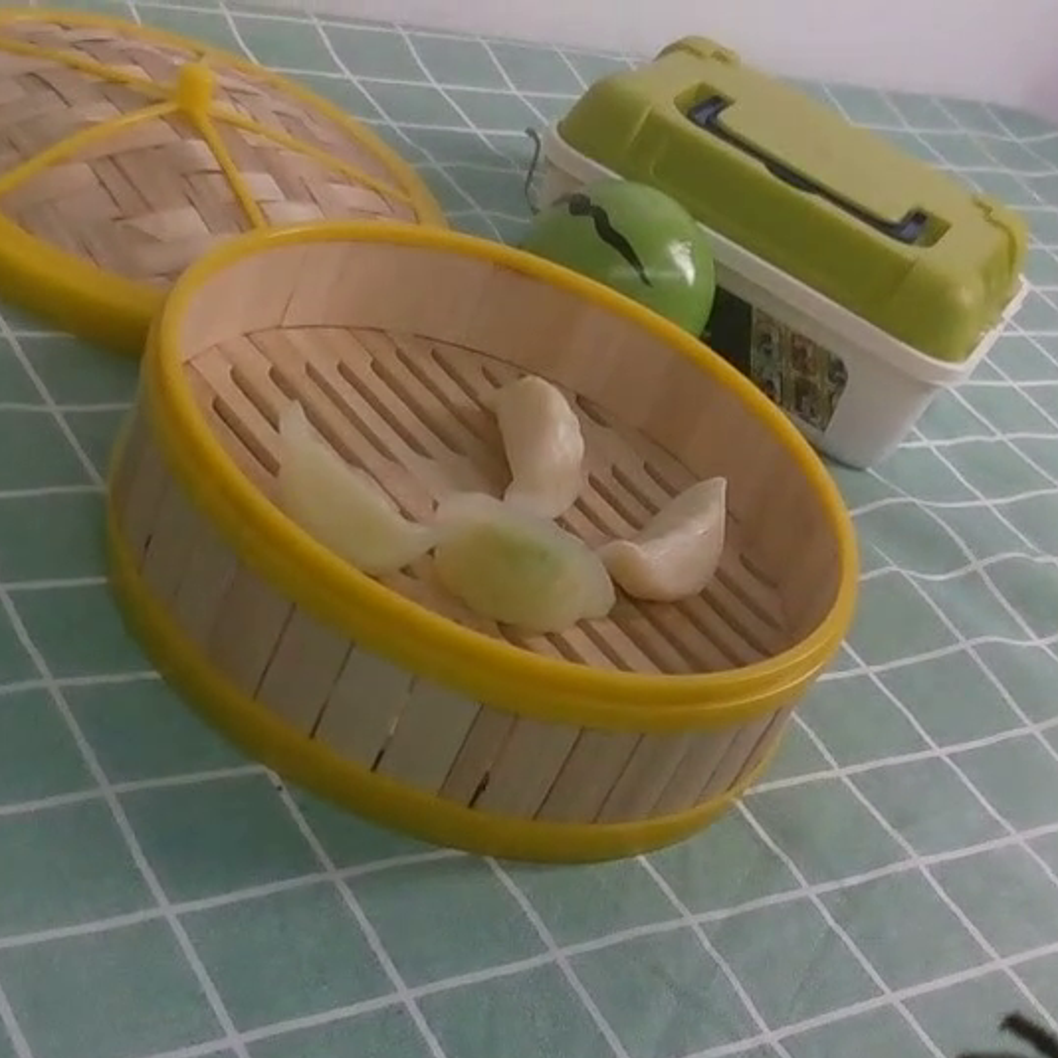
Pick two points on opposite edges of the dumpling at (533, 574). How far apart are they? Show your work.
Real span: about 5.8 cm
Opposite edges: (436, 537), (612, 604)
Span in the image = sqrt((612 - 436)^2 + (604 - 537)^2) = 188 px
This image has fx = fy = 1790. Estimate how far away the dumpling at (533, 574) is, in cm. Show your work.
Depth = focal length * real span / span in the image = 1790 * 5.8 / 188 = 55.2 cm
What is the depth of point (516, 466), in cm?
57.6
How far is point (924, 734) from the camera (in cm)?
62.6
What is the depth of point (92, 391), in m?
0.587
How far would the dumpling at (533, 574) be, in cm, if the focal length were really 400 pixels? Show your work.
Depth = focal length * real span / span in the image = 400 * 5.8 / 188 = 12.3 cm
